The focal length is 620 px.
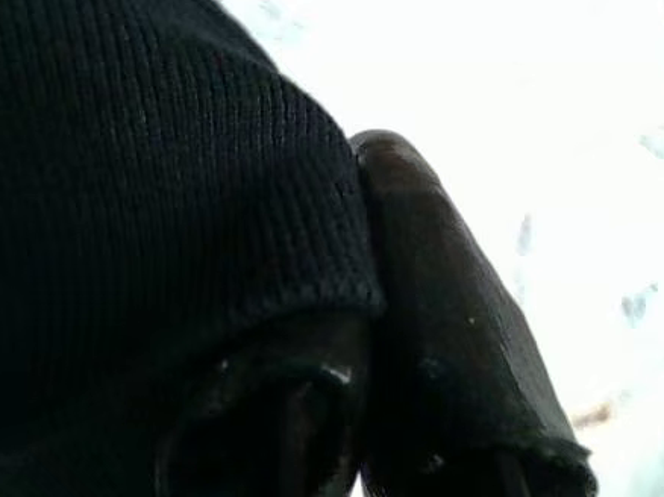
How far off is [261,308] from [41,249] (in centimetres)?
2.5

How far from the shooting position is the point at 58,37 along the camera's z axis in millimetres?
60

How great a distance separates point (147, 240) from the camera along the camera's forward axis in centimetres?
6.2

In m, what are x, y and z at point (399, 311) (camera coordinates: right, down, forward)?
(0.006, 0.006, 0.057)

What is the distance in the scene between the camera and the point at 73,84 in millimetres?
61

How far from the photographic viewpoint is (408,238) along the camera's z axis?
62 millimetres

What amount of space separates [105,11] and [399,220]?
37 mm

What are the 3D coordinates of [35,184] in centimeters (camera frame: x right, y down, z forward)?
(-3.0, -0.7, 6.1)

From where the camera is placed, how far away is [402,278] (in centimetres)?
5.9

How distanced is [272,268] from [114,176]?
0.019 m

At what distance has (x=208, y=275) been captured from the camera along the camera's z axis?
6.0 cm

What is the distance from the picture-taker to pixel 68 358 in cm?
6.5

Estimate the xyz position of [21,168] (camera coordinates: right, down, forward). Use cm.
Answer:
(-3.1, -0.8, 6.1)

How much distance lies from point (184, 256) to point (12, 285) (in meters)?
0.019

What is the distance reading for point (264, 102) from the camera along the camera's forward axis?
6.5 cm

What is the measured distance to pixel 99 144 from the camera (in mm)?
61
